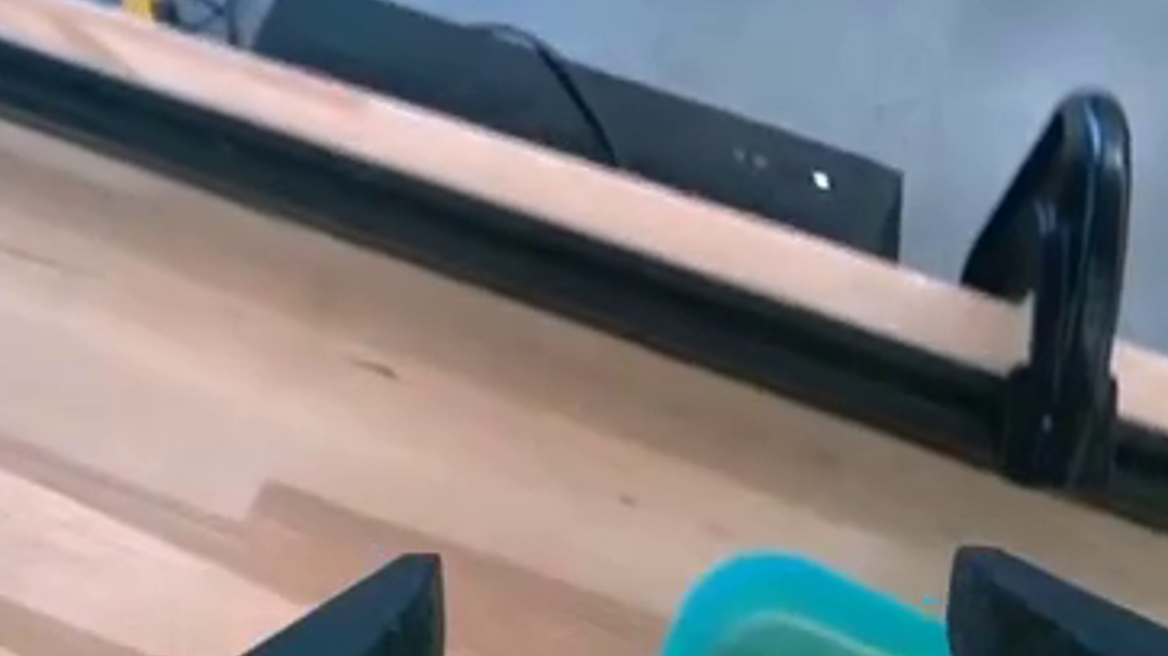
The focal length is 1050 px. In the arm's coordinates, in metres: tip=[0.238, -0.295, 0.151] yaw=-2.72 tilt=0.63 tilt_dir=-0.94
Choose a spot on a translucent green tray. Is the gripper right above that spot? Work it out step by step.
Translucent green tray: at (757, 647)
Going straight down, the gripper lands at: (745, 645)
Offset right in the image: about 0.003 m
Offset up in the image: about -0.001 m
Image right, in the arm's axes = (cos(yaw), sin(yaw)) = (cos(-2.72), sin(-2.72)) = (-0.912, -0.409)
Image up, in the arm's axes = (-sin(yaw), cos(yaw)) = (0.409, -0.912)
Move = offset right * image right + offset up * image up = 0.003 * (-0.912, -0.409) + (-0.001) * (0.409, -0.912) = (-0.003, 0.000) m
Goal = tip + move = (0.238, -0.295) + (-0.003, 0.000) = (0.235, -0.295) m
Length of the move = sqrt((-0.003)^2 + 0.000^2) = 0.003 m
Lined up (within 0.02 m)? 0.003 < 0.02, so yes
